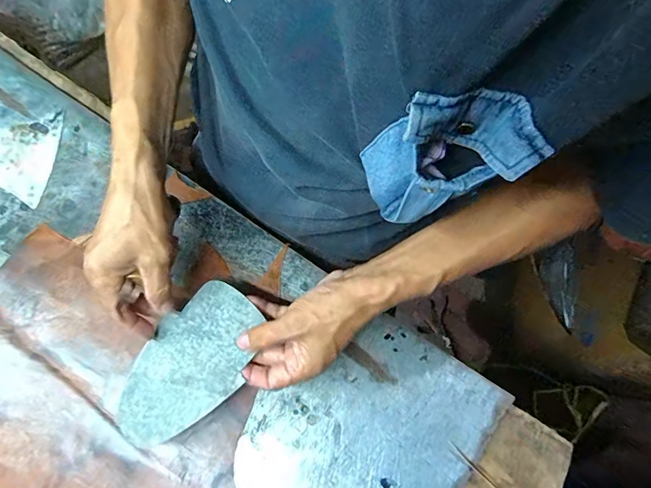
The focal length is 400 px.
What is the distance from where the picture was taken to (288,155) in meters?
0.307

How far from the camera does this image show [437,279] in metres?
0.328

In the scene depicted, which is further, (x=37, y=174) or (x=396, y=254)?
(x=37, y=174)

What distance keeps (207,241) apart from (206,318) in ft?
0.336

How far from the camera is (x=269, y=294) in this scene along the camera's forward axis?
0.416m

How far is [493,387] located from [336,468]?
17.2 cm

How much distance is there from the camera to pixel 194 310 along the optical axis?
369mm

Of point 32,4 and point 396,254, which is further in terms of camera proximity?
point 32,4

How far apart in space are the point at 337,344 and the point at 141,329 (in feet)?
0.573

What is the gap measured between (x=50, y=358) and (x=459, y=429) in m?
0.400

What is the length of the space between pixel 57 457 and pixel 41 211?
25.3 centimetres

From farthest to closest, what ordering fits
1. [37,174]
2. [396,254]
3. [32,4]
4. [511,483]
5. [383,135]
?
1. [32,4]
2. [37,174]
3. [511,483]
4. [396,254]
5. [383,135]

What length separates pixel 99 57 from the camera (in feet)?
5.290

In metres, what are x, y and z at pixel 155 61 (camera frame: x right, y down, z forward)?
(-0.143, -0.153, 0.328)

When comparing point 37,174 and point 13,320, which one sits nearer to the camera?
point 13,320

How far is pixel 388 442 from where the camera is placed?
38.0cm

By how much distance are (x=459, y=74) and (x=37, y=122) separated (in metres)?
0.490

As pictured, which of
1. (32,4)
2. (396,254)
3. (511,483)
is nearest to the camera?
(396,254)

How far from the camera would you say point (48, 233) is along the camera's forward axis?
1.368 feet

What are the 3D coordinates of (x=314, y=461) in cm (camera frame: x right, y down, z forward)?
(-1.1, 20.2, 37.0)

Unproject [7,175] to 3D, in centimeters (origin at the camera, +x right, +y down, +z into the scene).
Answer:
(-36.3, -7.8, 43.4)

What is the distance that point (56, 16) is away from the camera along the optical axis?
139.8 cm

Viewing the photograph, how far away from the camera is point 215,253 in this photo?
43.2 centimetres
